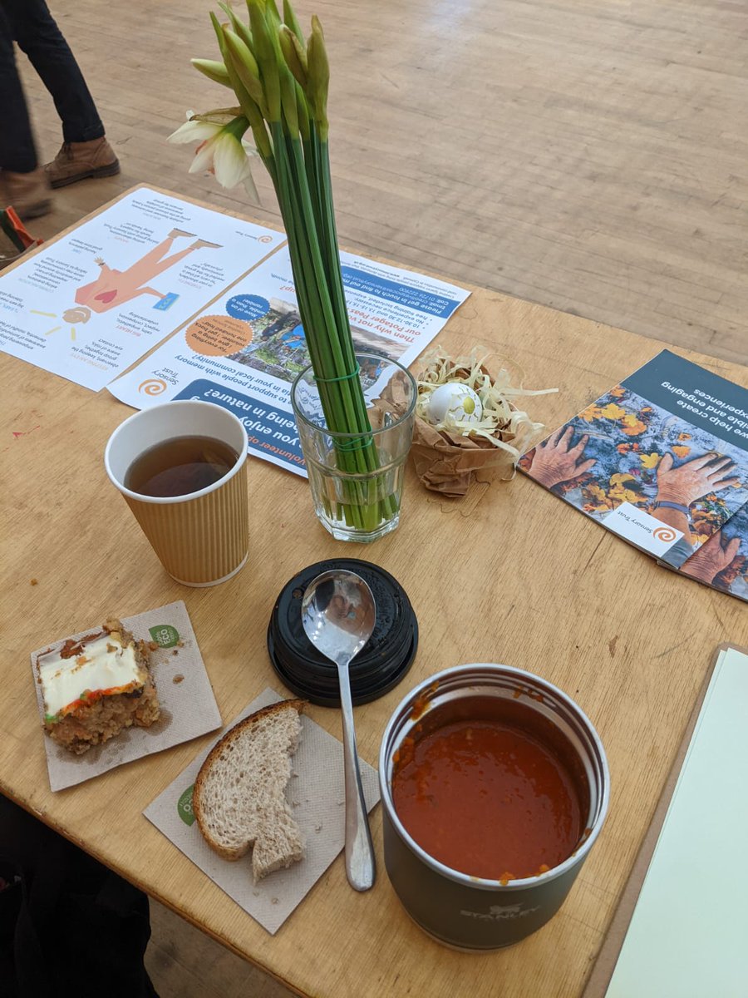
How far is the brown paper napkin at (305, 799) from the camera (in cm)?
52.8
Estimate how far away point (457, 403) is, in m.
0.747
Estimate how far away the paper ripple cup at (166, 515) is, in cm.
63.2
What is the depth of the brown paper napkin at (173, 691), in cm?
58.8
